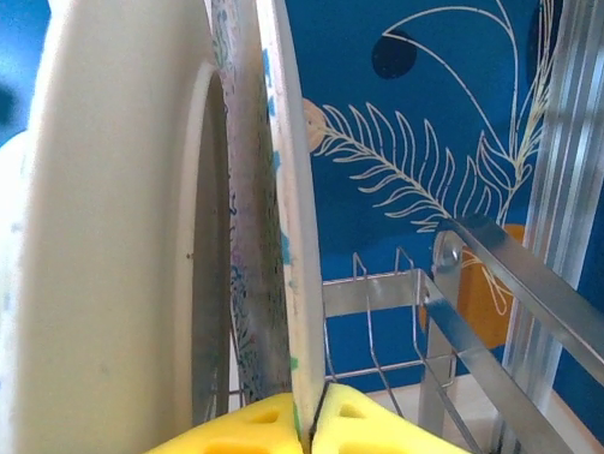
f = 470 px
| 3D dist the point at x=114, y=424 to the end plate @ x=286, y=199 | 4.1 cm |
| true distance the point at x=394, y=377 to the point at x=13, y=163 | 47.9 cm |
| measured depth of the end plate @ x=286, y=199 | 7.4 cm |
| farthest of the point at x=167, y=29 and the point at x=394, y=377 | the point at x=394, y=377 |
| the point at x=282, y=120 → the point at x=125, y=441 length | 5.4 cm |
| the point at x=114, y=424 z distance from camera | 6.6 cm |
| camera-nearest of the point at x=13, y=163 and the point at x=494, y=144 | the point at x=13, y=163 |
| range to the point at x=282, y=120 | 7.4 cm |
